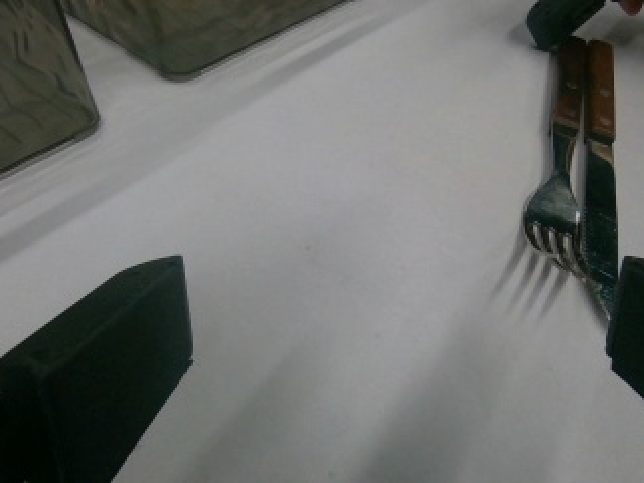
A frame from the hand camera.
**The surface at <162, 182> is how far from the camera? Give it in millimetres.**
168 millimeters

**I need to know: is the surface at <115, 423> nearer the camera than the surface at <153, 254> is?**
yes

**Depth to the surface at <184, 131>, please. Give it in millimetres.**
186 millimeters

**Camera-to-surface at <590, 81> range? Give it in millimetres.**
227 millimeters

